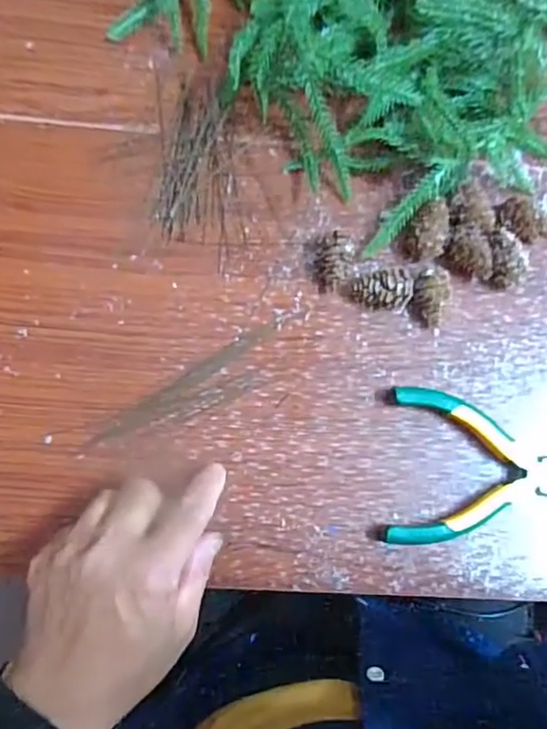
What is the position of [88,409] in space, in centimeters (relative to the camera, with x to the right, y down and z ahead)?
(-11.4, 3.1, 36.7)

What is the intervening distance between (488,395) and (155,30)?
0.319m

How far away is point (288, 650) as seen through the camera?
410mm

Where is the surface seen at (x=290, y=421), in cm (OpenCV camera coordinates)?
(1.2, 4.0, 37.3)

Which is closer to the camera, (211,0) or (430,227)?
(430,227)

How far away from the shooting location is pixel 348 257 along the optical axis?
0.376 m

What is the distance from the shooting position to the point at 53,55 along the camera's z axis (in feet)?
1.357

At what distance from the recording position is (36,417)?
1.192 ft

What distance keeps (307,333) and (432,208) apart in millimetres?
110

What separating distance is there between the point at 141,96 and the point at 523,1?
0.233 m

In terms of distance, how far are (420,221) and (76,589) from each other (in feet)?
0.957

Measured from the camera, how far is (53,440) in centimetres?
36.0

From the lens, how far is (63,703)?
26.4cm

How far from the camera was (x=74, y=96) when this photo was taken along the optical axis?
1.340ft

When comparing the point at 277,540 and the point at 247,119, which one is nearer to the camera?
the point at 277,540

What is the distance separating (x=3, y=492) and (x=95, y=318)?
120 millimetres

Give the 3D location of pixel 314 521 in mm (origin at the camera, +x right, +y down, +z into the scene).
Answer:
(26, 102, 359)

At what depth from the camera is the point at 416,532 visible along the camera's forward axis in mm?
345

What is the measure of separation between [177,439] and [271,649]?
7.08 inches

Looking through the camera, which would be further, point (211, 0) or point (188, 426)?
point (211, 0)

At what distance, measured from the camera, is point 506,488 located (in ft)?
1.188
